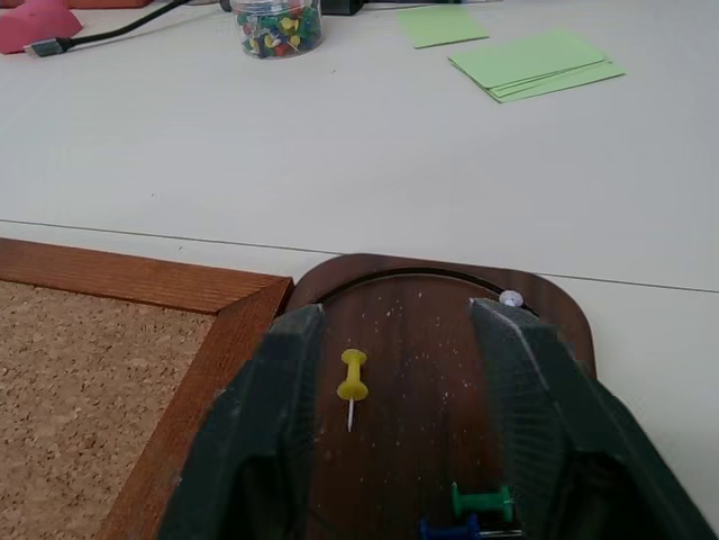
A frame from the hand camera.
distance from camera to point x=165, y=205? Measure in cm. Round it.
21 cm

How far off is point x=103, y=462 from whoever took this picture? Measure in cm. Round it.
12 cm

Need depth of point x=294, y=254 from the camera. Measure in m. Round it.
0.18 m

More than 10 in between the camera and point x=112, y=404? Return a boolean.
false

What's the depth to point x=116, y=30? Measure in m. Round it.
0.38 m

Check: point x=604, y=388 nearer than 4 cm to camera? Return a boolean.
false

